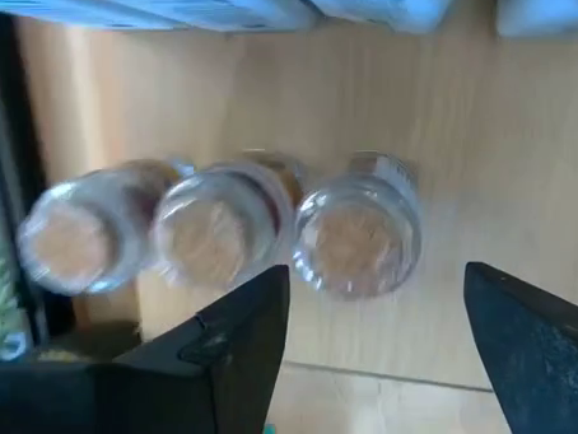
The toppled jar at <357, 250>: lateral and vertical shift needed to align the TCP? In cm, please. Use signs: + is left and up.
=> [0.5, 0.6]
Quick check: fingertips to the toppled jar at <357, 250>, along the approach axis, how far? In cm, please.
=> 0.6
